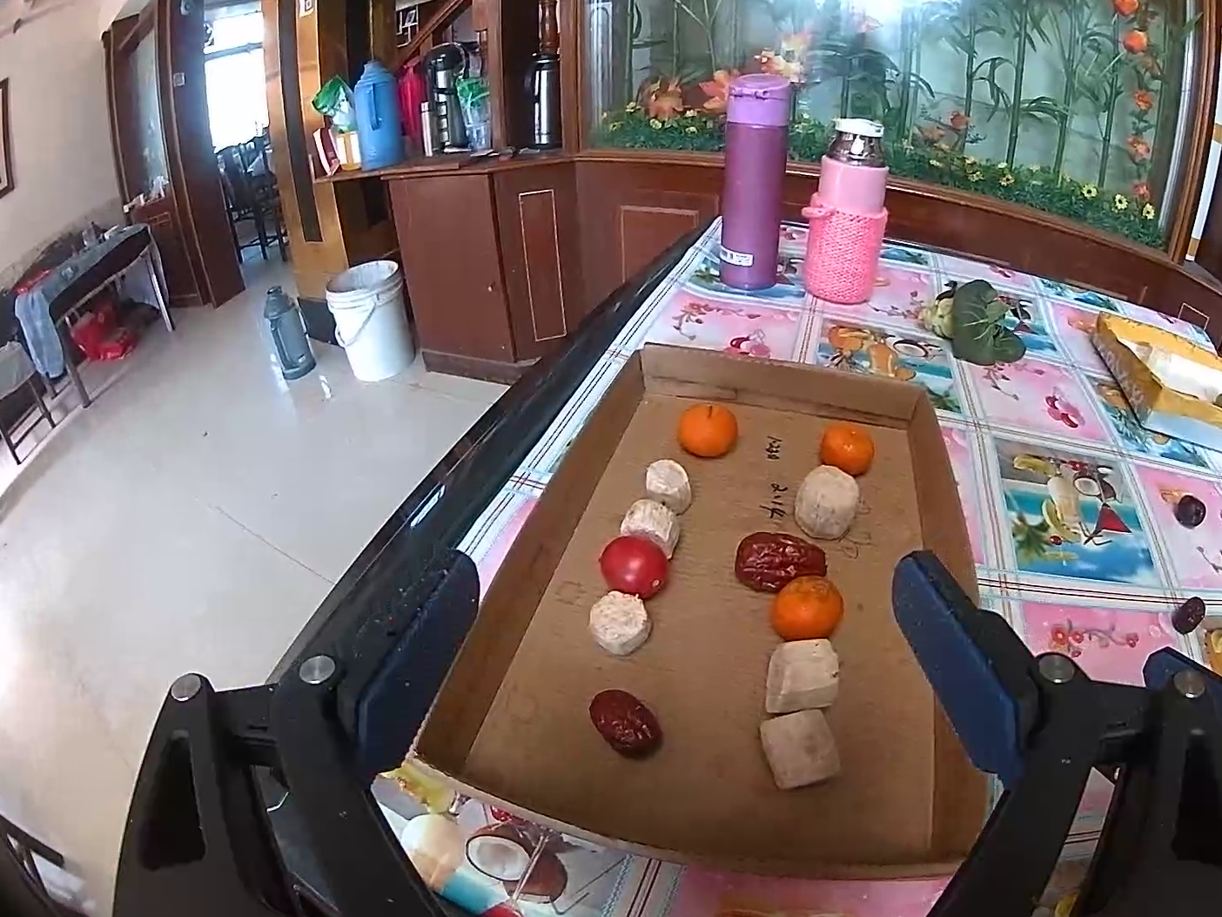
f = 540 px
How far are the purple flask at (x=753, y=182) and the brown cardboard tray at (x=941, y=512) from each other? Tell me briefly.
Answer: About 36 cm.
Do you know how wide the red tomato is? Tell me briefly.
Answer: About 3 cm.
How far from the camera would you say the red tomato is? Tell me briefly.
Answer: About 24 cm.
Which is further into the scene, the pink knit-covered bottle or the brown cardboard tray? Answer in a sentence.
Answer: The pink knit-covered bottle is further away.
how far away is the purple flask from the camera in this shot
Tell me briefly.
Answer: About 49 cm from the camera.
